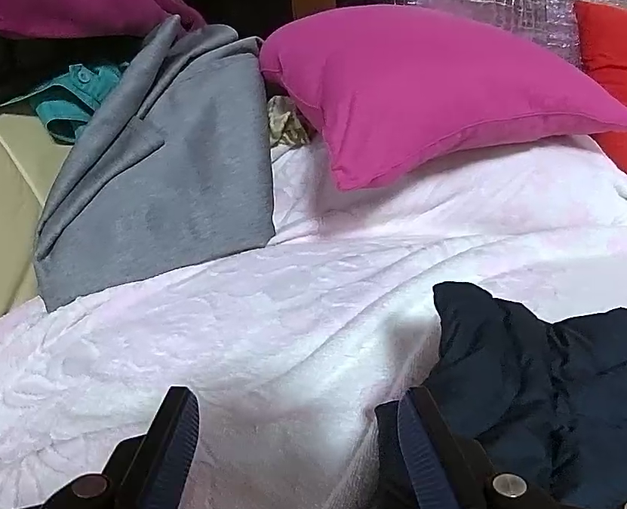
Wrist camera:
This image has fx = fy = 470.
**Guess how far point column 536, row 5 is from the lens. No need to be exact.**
71 cm

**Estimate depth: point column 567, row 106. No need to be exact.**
41 cm

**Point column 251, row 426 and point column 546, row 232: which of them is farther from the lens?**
point column 546, row 232

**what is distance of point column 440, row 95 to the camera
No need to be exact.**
39 cm

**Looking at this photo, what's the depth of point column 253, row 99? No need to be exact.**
51 cm

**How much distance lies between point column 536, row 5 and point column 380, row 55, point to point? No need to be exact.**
55 cm

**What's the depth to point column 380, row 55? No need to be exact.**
41 cm

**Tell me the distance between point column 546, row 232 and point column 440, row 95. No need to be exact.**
17 cm

